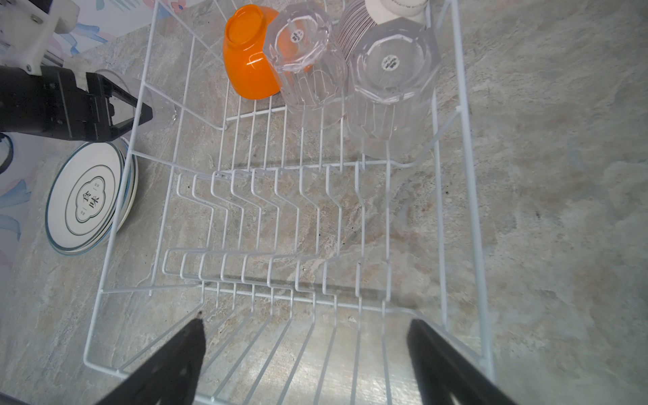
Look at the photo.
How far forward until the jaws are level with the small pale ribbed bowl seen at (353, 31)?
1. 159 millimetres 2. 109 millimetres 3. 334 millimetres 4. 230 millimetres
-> 4
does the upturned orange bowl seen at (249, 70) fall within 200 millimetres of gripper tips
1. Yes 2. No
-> 2
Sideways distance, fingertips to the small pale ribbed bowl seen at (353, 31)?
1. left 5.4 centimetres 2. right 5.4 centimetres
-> 2
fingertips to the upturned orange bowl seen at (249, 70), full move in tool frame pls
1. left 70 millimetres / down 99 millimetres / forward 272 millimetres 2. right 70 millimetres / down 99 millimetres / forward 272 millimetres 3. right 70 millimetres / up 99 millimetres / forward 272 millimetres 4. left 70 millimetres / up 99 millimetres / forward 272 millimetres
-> 4
